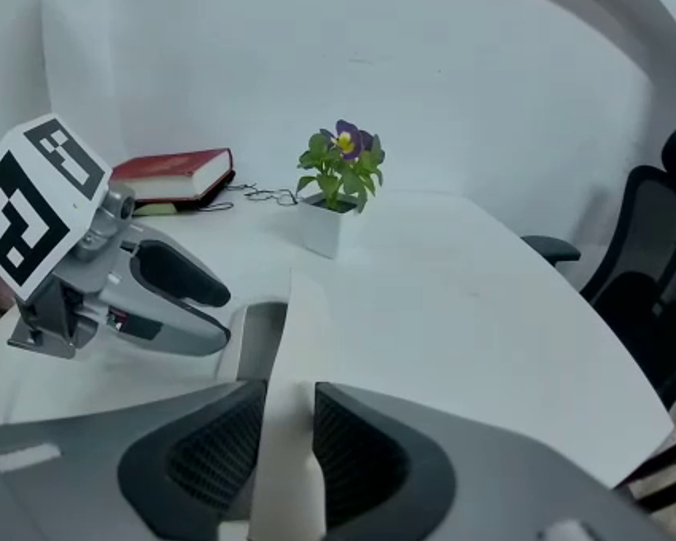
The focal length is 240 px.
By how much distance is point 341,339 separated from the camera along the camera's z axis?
20.1 centimetres

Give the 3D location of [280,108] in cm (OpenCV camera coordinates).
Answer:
(-10.7, -33.6, 43.1)

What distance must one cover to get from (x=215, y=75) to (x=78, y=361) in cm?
54.9

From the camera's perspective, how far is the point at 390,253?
32.2 cm

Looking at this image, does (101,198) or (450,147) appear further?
(450,147)

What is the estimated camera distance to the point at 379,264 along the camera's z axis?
298 mm

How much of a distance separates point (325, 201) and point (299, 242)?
68 millimetres

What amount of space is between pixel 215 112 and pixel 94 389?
1.759ft

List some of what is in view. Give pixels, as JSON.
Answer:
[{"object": "upright lid", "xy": [299, 320]}]

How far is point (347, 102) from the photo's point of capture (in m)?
0.438

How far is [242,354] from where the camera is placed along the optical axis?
16.3 centimetres

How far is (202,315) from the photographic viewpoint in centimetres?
15.3

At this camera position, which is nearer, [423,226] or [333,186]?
[333,186]

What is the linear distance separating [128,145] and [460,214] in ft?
2.565

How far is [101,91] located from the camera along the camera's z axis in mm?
295

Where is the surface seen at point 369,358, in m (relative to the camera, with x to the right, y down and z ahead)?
(0.027, 0.070, 0.188)

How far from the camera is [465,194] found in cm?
56.7

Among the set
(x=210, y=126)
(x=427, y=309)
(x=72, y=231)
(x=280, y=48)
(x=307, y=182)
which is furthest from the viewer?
(x=210, y=126)
